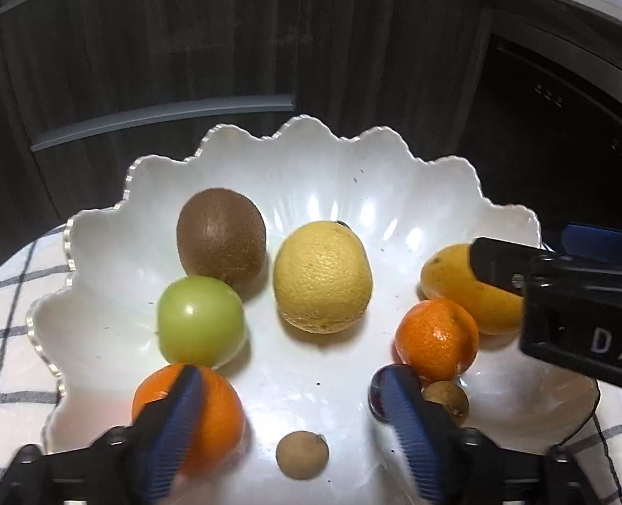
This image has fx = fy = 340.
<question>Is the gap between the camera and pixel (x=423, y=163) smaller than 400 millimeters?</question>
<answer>yes</answer>
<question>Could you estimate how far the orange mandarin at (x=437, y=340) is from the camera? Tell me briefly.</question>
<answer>In camera coordinates, the orange mandarin at (x=437, y=340) has a depth of 155 millimeters.</answer>
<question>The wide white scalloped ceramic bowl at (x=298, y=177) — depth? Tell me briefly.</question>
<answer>The wide white scalloped ceramic bowl at (x=298, y=177) lies at roughly 249 millimeters from the camera.</answer>
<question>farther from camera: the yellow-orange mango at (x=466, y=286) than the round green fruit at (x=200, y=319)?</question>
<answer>yes</answer>
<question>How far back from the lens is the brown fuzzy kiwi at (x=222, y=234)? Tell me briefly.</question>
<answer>From the viewpoint of this photo, the brown fuzzy kiwi at (x=222, y=234) is 171 millimeters away.</answer>
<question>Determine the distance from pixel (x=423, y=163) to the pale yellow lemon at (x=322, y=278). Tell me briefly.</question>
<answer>The estimated distance from the pale yellow lemon at (x=322, y=278) to pixel (x=423, y=163) is 137 millimeters.</answer>
